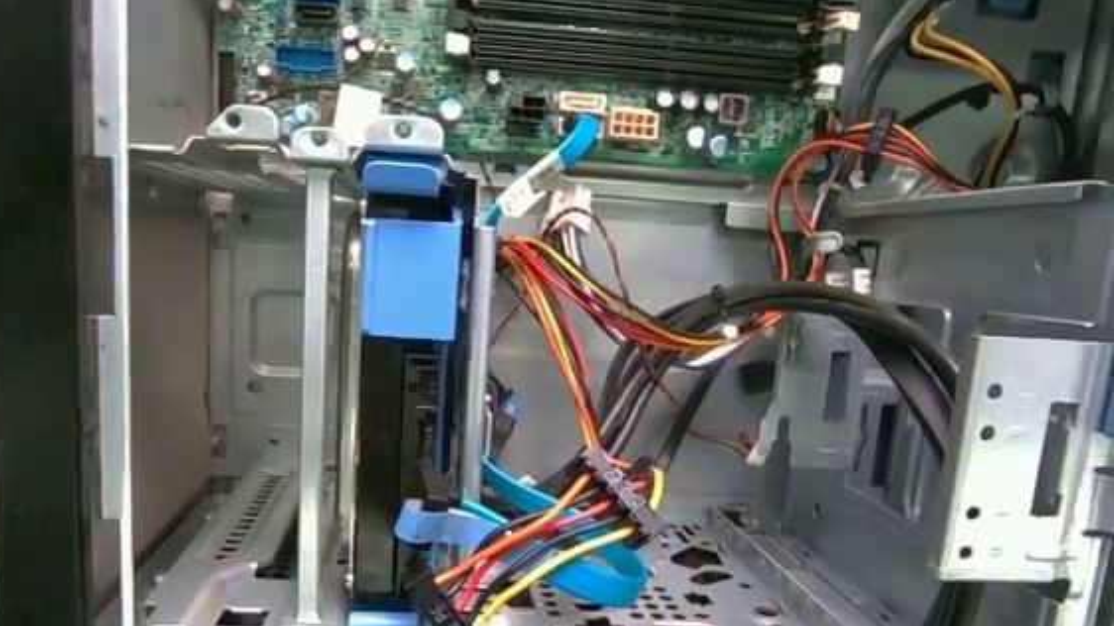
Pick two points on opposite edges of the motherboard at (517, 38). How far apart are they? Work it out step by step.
True span ≈ 24.4 cm
Edges: (219, 38), (843, 38)
Span in the image = 843 - 219 = 624 px
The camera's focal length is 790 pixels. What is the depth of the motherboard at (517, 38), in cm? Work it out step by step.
Depth = focal length · true span / span in the image = 790 · 24.4 / 624 = 30.9 cm
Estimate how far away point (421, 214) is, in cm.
17.9
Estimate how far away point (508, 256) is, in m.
0.30
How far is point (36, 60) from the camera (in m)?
0.15
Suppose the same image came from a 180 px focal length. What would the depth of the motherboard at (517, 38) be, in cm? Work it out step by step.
Depth = focal length · true span / span in the image = 180 · 24.4 / 624 = 7.0 cm
